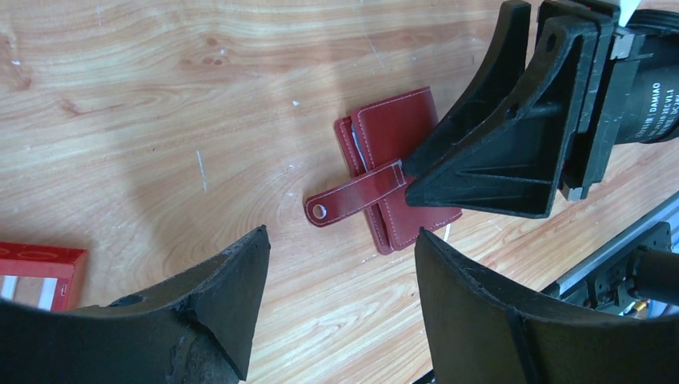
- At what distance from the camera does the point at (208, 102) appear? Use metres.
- Approximately 0.196 m.
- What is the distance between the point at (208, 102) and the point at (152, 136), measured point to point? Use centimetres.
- Approximately 3.5 cm.
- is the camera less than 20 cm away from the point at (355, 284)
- Nope.
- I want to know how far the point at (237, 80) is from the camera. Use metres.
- Approximately 0.203 m.
